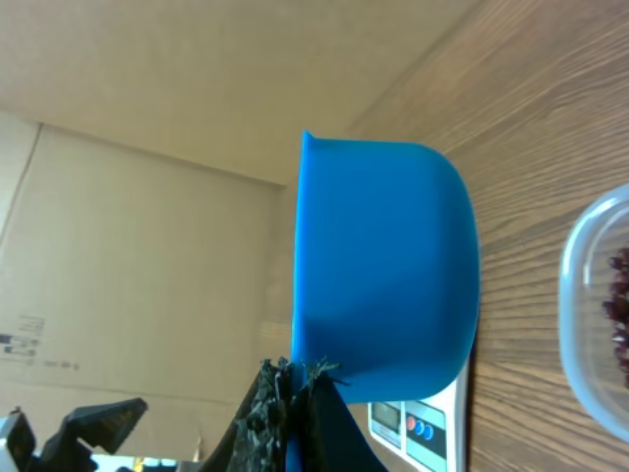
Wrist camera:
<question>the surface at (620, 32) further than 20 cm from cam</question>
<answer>yes</answer>
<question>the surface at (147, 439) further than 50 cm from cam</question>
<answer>yes</answer>
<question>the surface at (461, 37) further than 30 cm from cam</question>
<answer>yes</answer>
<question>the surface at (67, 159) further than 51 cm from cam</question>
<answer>yes</answer>
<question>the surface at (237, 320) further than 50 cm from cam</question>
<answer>yes</answer>
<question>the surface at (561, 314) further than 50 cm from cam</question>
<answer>no</answer>
